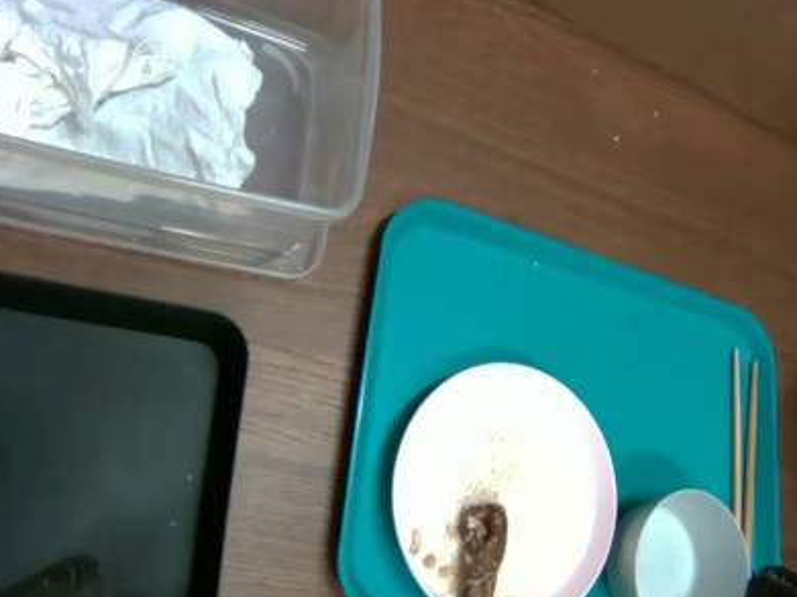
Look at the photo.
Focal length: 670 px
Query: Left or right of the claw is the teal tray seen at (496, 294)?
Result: right
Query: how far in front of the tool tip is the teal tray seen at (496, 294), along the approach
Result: ~417 mm
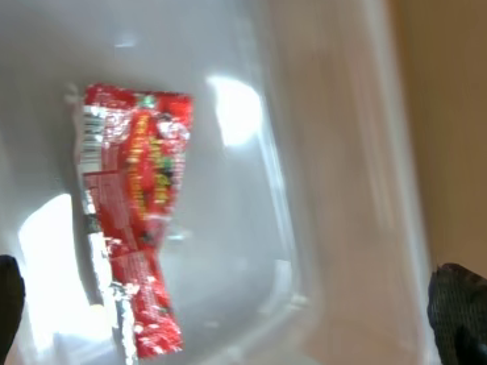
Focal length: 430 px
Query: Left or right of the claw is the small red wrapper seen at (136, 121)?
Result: left
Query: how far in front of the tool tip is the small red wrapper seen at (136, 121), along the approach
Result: ~129 mm
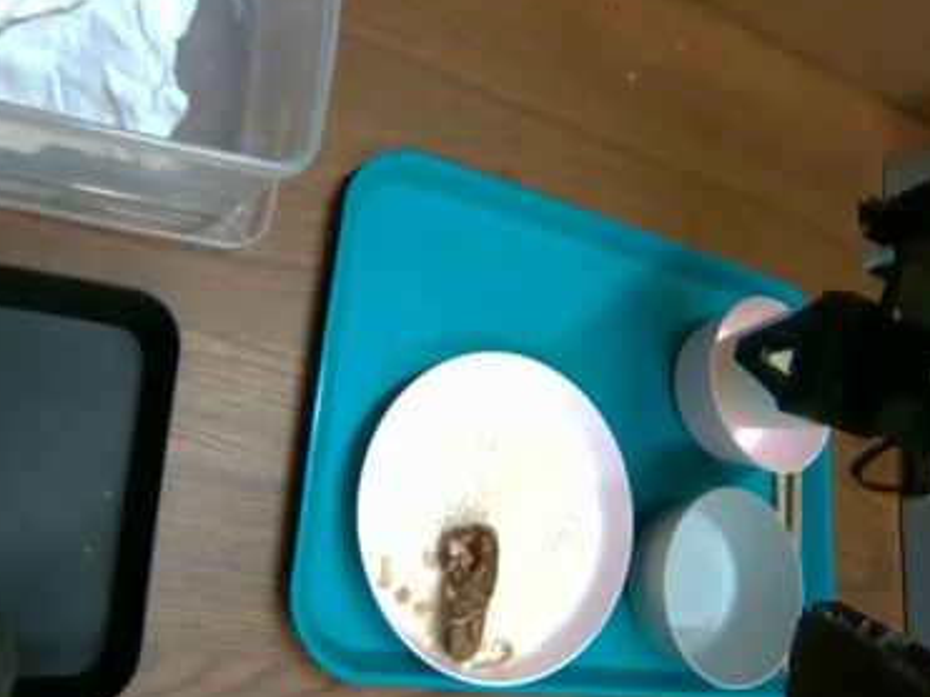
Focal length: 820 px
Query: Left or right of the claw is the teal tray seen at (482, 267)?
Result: right
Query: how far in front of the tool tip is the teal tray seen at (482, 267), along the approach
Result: ~416 mm
